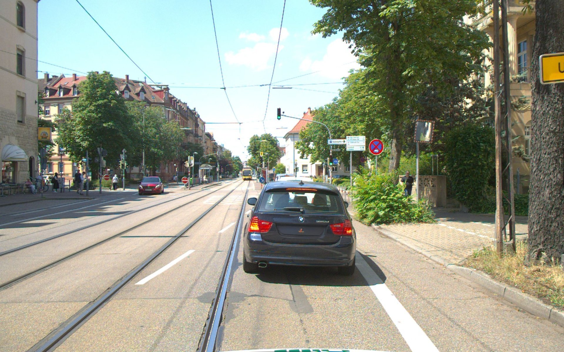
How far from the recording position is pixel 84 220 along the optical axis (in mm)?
16884

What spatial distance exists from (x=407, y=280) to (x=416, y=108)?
42.8 ft

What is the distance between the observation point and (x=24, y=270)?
7688mm

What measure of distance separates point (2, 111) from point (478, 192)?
104ft

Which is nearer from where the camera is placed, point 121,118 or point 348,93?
point 348,93

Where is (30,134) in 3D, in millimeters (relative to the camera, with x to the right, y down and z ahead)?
(-20373, -2910, 37743)

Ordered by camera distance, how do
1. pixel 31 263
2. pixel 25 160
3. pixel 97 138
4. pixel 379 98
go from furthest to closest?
pixel 97 138 → pixel 25 160 → pixel 379 98 → pixel 31 263

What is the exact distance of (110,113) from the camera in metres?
57.4

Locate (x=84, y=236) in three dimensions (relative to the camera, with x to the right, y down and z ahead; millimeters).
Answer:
(-5133, 1538, 12018)

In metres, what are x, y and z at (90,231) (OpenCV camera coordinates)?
(-5.48, 1.55, 13.27)

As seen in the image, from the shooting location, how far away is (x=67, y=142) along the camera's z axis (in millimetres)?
61516

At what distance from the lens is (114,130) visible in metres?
56.6

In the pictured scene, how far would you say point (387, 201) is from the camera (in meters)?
16.0

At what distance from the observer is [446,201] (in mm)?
21495

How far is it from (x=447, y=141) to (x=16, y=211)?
20717 millimetres

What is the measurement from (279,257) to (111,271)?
286cm

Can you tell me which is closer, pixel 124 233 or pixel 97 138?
pixel 124 233

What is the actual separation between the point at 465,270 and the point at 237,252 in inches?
168

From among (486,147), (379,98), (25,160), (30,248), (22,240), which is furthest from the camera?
(25,160)

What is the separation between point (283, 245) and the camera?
665cm

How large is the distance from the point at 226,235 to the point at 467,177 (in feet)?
34.4

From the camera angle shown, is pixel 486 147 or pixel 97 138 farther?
pixel 97 138

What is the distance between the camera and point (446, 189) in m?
21.5
